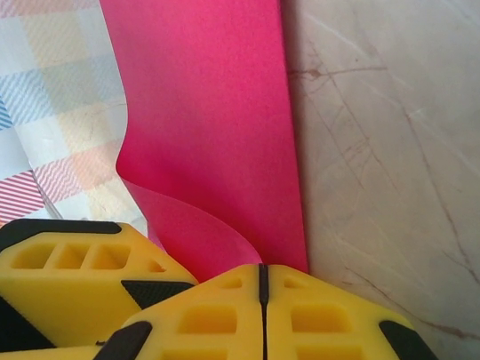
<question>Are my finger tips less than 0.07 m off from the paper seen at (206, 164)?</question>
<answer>yes</answer>
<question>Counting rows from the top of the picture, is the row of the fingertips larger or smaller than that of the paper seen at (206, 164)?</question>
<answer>larger</answer>
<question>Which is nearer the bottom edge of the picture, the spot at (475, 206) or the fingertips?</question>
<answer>the fingertips</answer>
